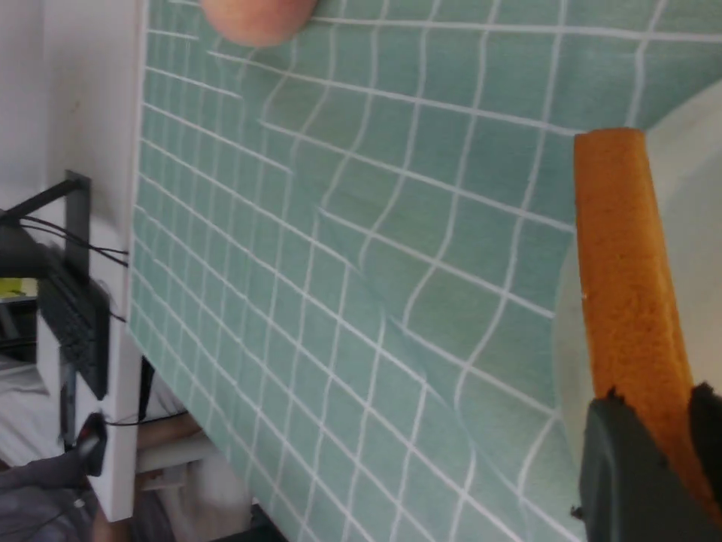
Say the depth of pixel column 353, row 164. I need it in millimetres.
418 mm
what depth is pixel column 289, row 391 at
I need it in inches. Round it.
21 in
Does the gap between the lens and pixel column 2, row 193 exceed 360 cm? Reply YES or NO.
NO
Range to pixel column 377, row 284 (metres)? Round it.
0.39 m
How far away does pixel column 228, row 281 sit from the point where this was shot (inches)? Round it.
24 in
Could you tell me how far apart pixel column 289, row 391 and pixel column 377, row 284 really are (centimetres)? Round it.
17 cm
